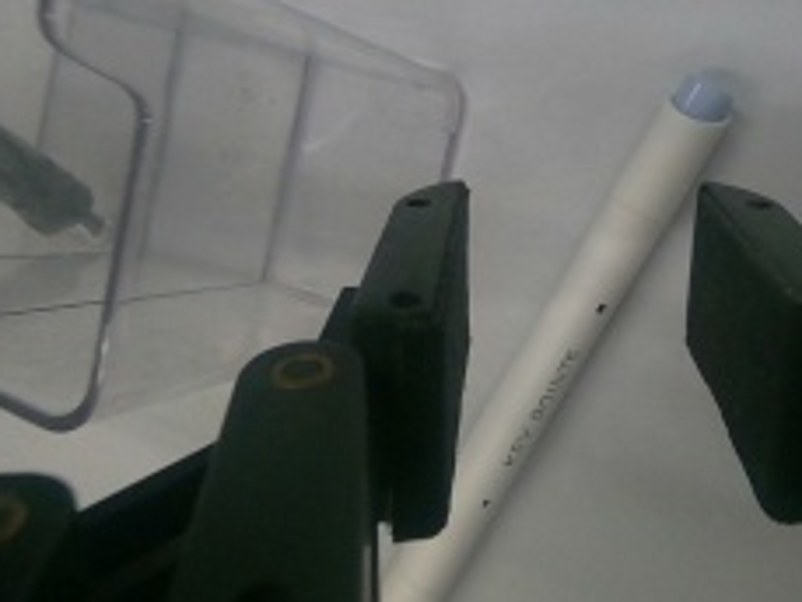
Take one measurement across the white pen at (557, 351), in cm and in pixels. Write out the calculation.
Real size ≈ 1.3 cm
Opposite edges: (530, 334), (584, 367)
Apparent size = sqrt((584 - 530)^2 + (367 - 334)^2) = 63 px
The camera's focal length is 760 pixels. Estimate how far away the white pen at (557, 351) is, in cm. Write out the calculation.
Distance from the camera = focal length * real size / apparent size = 760 * 1.3 / 63 = 15.7 cm
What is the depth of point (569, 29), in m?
0.16
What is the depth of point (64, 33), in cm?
7.6
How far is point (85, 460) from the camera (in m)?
0.20
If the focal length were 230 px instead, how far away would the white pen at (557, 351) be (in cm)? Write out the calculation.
Distance from the camera = focal length * real size / apparent size = 230 * 1.3 / 63 = 4.7 cm
